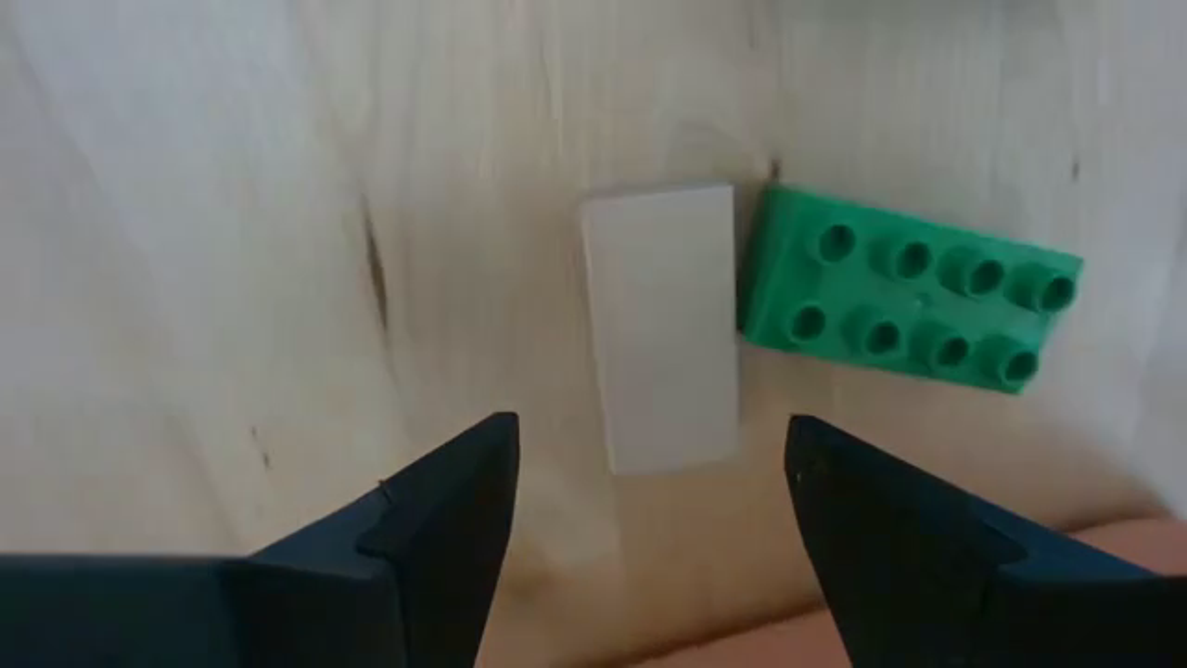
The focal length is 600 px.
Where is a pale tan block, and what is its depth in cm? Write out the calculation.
Position in the image: (661, 329)
Edge pixels: (659, 188), (661, 472)
Size in the image = sqrt((661 - 659)^2 + (472 - 188)^2) = 284 px
True size: about 8.3 cm
Distance from the camera = focal length * true size / size in the image = 600 * 8.3 / 284 = 17.5 cm
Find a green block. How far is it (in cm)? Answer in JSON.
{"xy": [911, 290], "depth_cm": 15.1}
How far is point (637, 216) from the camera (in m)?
0.154
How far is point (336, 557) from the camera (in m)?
0.059
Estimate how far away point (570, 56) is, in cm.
14.5
